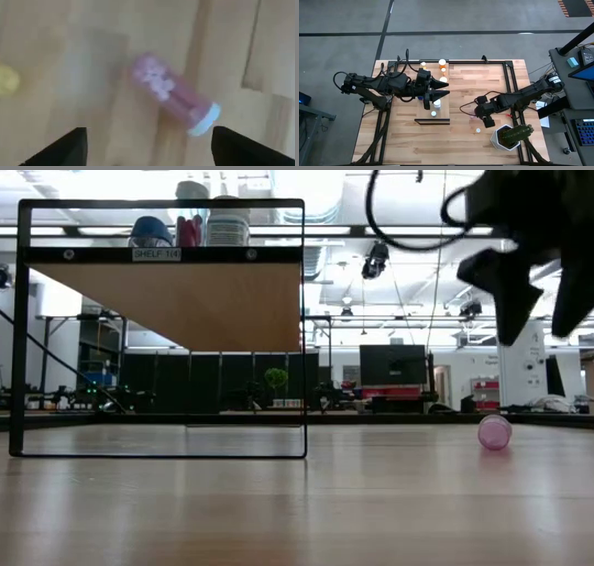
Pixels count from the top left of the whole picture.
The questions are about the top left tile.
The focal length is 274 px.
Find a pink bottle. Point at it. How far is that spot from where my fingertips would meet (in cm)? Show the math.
Where the fingertips would meet: pixel (156, 141), depth ~ 10.9 cm
Pink bottle: pixel (174, 97), depth ~ 18.8 cm
Forward = object depth - fingertip depth = 18.8 - 10.9 = 7.9 cm
Right of the fingertips ~ 2.0 cm
Down from the fingertips ~ -1.7 cm
Straight-line distance = sqrt(forward**2 + right**2 + down**2) = sqrt(7.9**2 + 2.0**2 + (-1.7)**2) = 8.3 cm
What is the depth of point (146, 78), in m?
0.186
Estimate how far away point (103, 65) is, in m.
0.185
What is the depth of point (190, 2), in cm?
18.9
